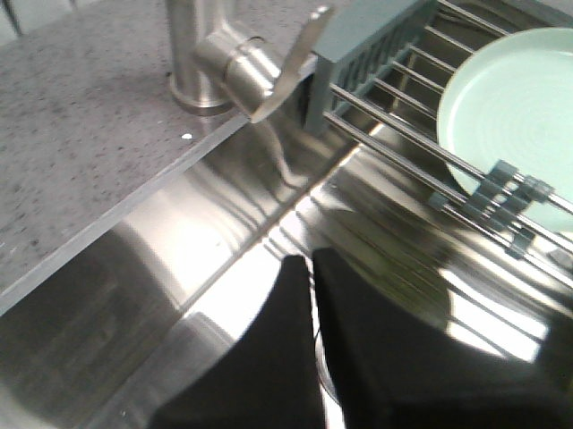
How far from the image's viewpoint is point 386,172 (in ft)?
1.706

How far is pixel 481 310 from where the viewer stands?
17.63 inches

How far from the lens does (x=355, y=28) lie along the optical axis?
387 millimetres

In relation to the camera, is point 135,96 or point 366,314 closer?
point 366,314

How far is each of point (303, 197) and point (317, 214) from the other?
24mm

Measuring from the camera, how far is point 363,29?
386mm

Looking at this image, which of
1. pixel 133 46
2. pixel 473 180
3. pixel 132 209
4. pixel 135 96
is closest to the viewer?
pixel 132 209

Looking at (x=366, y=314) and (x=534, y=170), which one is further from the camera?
(x=534, y=170)

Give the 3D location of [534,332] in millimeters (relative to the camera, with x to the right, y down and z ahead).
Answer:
(255, 135, 438)

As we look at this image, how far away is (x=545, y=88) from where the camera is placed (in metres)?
0.403

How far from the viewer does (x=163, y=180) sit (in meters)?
0.278

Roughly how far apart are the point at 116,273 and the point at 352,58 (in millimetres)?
254

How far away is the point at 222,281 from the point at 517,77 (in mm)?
343

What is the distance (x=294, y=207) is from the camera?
0.484m

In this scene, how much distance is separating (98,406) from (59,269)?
19.5 cm

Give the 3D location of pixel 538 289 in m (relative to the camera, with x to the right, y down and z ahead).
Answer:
(0.271, 0.097, 0.460)

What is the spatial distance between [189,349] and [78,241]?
0.664ft

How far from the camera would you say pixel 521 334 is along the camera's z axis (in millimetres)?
438

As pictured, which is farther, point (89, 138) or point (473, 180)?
point (473, 180)

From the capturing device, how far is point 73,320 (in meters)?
0.283

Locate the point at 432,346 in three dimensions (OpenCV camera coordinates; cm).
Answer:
(2.3, 2.2, 6.4)

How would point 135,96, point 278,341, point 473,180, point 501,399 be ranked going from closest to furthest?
point 501,399 < point 278,341 < point 135,96 < point 473,180

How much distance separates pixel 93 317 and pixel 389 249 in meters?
0.304
